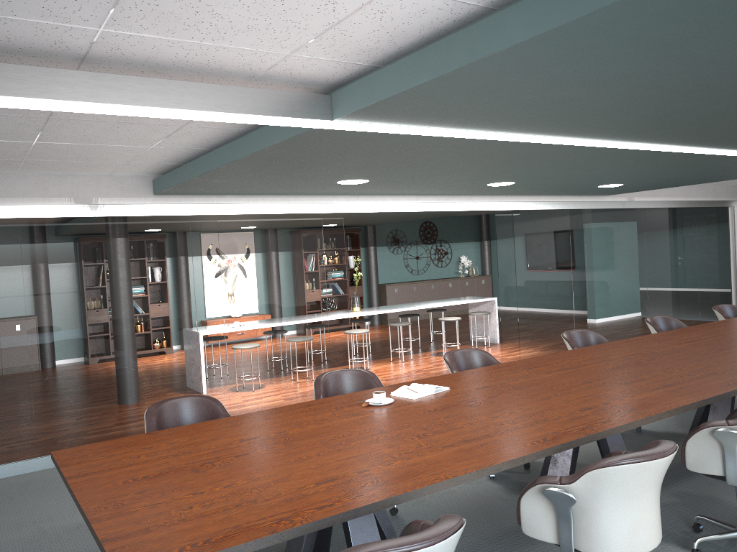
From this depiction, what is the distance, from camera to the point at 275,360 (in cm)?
580

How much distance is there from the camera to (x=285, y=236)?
231 inches

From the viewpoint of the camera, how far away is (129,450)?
2652mm

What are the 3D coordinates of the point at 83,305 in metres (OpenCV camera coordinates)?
(-2.20, 0.22, 4.93)

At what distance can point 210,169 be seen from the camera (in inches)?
156

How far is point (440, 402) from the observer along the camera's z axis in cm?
316

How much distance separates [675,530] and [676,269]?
688 centimetres

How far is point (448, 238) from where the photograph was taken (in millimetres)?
14497

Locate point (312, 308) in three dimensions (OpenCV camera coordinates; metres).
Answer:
(-0.53, 0.31, 6.01)

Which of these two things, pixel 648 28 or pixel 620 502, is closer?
pixel 648 28

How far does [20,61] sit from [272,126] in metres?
1.22

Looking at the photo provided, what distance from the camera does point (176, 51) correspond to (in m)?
2.18

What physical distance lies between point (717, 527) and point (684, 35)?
2.52 meters

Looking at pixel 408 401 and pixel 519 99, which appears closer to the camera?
pixel 519 99

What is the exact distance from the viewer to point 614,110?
281 centimetres

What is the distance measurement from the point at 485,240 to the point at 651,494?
1290 centimetres

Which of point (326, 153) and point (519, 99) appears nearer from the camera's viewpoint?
point (519, 99)

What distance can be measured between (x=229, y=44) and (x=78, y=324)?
3469mm

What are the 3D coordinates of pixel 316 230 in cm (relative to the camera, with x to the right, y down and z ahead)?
(-49, -43, 603)

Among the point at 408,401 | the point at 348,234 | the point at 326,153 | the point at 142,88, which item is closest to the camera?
the point at 142,88

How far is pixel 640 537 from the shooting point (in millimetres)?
2138

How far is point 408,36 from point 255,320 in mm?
3904

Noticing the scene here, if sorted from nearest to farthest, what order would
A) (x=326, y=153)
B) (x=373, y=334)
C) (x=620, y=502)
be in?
(x=620, y=502)
(x=326, y=153)
(x=373, y=334)
